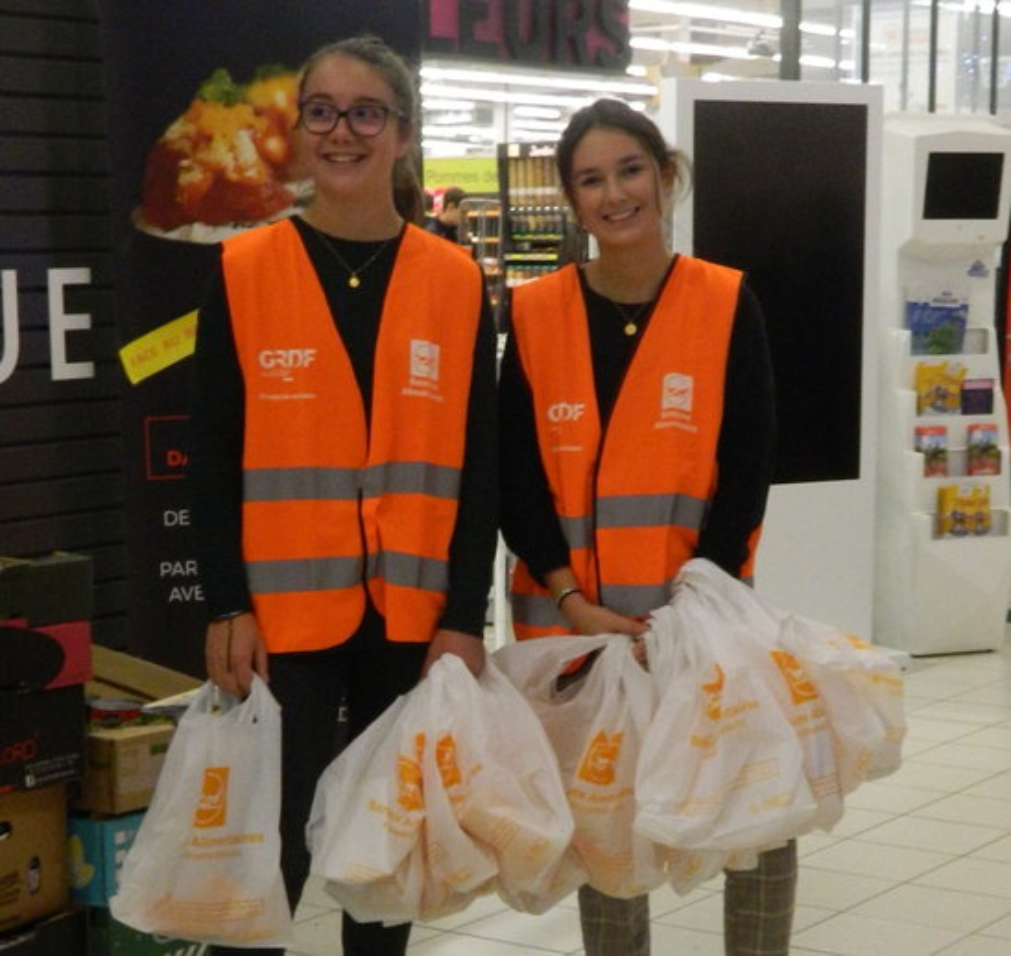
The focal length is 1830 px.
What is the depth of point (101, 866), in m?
3.287
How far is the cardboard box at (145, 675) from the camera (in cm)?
365.2
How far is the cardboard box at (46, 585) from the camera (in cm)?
317.2
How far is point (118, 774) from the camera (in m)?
3.279
